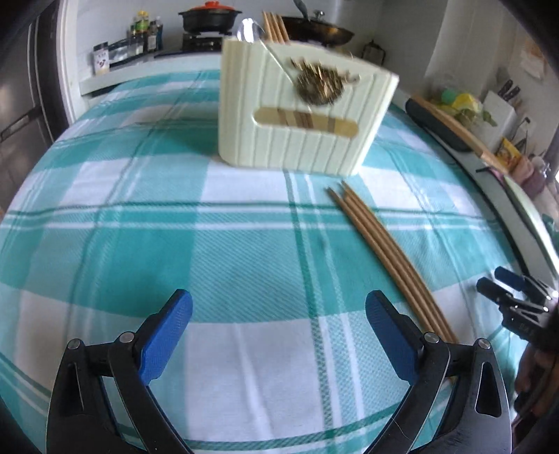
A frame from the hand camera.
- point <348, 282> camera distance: 0.150 meters
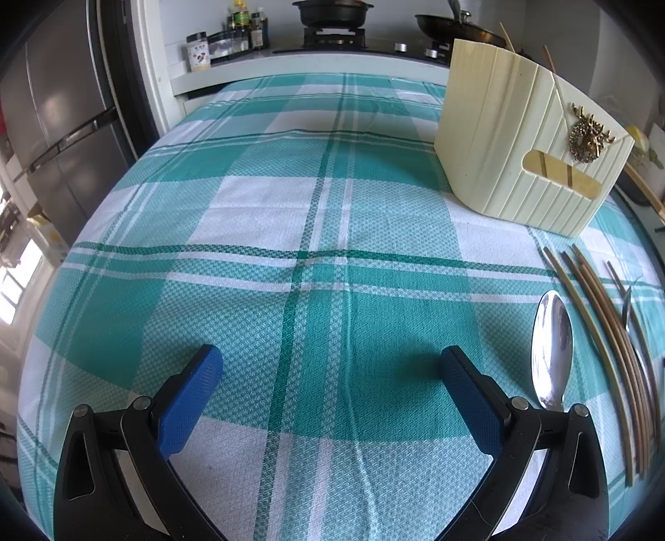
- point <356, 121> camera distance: 0.267 meters
